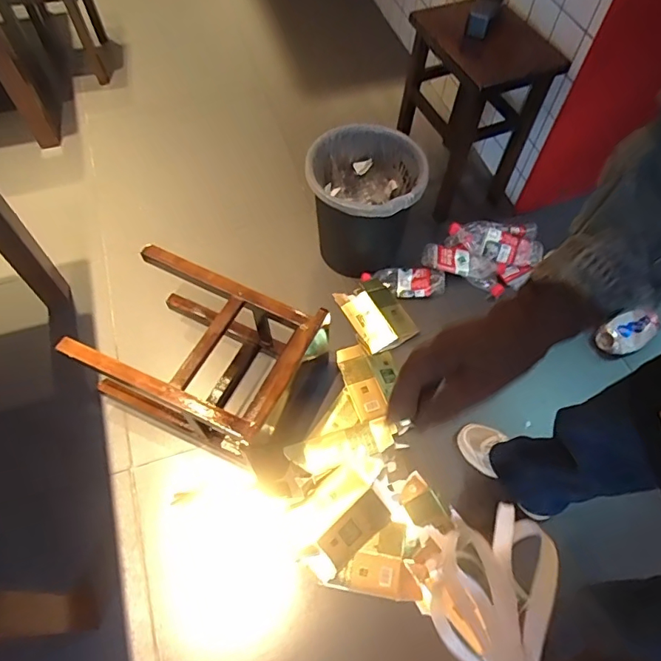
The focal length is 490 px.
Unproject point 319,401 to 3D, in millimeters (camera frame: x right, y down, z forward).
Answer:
(-26, 172, 1204)

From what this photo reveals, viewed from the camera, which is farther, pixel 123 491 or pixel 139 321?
pixel 139 321

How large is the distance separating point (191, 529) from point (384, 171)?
3.301ft

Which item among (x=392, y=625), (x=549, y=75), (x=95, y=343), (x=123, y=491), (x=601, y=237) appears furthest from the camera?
(x=95, y=343)

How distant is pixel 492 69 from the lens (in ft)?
4.23

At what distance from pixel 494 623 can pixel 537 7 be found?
1.45 metres

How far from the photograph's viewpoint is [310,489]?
103.1 centimetres

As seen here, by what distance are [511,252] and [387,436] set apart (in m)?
0.65

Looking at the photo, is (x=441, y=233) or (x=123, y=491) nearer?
(x=123, y=491)

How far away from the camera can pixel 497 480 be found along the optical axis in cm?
109.4

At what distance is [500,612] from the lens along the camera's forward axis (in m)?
0.37

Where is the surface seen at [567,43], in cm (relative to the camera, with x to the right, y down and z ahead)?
(57.1, -69.3, 118.9)

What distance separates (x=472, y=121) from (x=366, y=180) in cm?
30.3

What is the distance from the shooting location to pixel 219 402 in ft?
4.00

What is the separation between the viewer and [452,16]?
1.26 metres

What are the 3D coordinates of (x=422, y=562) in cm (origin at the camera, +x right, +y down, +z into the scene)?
(18.3, 46.1, 98.1)

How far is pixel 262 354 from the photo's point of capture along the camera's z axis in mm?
1267

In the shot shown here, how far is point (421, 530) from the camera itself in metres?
1.03

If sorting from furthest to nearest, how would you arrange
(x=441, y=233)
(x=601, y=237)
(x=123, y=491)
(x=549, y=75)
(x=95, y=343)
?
(x=441, y=233)
(x=95, y=343)
(x=549, y=75)
(x=123, y=491)
(x=601, y=237)

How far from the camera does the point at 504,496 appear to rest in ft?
3.55

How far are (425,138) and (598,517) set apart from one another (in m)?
1.17

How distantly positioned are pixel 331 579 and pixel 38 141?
5.486 feet

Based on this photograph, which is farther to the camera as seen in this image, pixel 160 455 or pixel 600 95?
pixel 600 95
